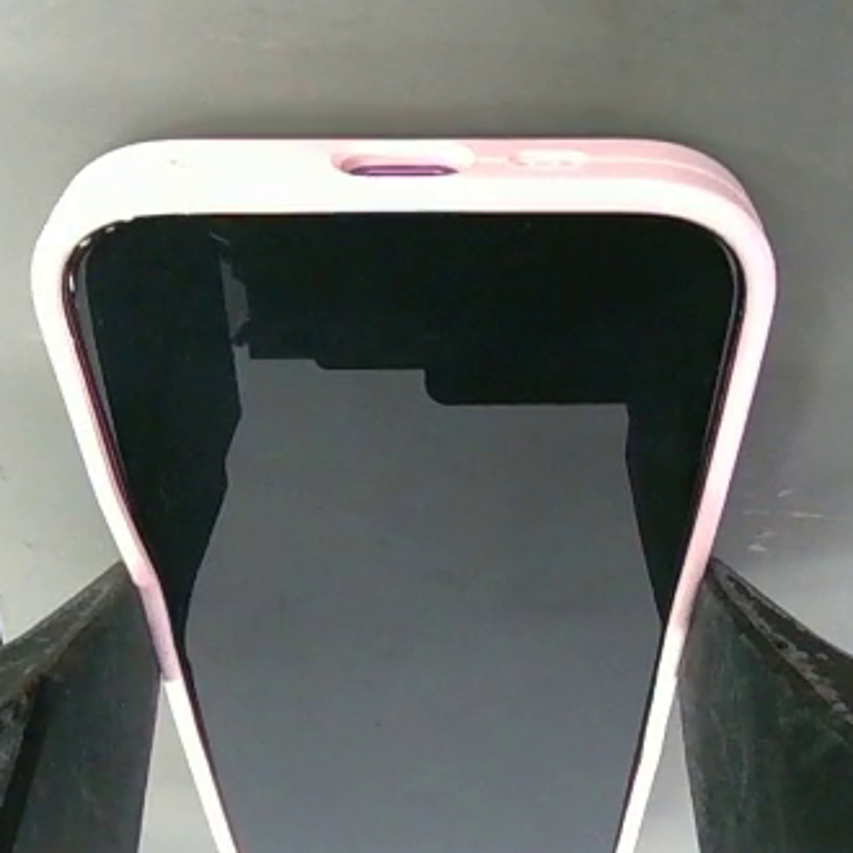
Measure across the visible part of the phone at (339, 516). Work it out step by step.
Actual span ≈ 7.6 cm
Opposite edges: (104, 516), (722, 516)
Span in pixels = 722 − 104 = 618 px
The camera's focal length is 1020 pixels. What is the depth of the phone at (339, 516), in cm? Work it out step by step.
Distance = focal length × actual span ÷ span in pixels = 1020 × 7.6 ÷ 618 = 12.5 cm
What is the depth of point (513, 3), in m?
0.094
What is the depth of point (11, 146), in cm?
10.3
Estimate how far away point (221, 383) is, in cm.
11.1
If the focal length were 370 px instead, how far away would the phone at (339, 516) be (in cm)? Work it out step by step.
Distance = focal length × actual span ÷ span in pixels = 370 × 7.6 ÷ 618 = 4.6 cm
